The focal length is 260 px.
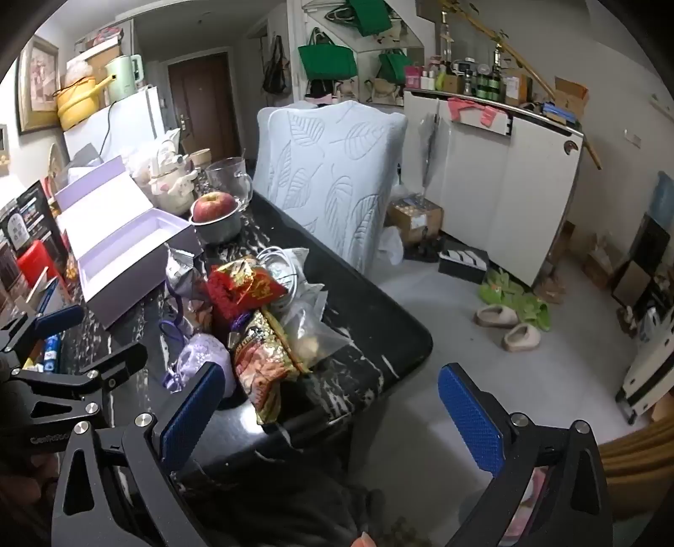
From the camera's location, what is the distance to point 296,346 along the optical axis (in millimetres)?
196

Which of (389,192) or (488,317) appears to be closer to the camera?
(389,192)

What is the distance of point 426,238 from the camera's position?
146.4cm

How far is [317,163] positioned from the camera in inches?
19.63

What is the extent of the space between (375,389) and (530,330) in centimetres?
109.3

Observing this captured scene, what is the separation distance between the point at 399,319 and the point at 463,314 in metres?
0.990

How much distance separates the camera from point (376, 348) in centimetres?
23.3

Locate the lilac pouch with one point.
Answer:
(202, 358)

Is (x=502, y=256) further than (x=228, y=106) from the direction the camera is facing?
No

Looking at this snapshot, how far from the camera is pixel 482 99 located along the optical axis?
808 millimetres

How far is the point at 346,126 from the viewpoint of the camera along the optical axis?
1.460 ft

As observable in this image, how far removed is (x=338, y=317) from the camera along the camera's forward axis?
0.867ft

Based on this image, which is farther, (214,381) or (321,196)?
(321,196)

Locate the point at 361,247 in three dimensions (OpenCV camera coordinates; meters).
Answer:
(0.052, -0.070, 0.453)

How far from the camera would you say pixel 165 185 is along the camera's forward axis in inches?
16.65

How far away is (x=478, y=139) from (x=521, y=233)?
510mm

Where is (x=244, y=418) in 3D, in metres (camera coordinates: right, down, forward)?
(-0.072, 0.108, 0.186)

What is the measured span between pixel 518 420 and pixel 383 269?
4.310 feet
